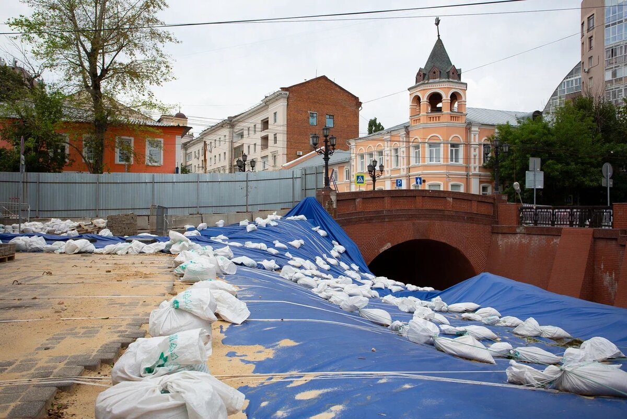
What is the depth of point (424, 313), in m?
8.82
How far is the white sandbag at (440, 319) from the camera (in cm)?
868.8
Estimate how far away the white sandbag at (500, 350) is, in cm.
674.6
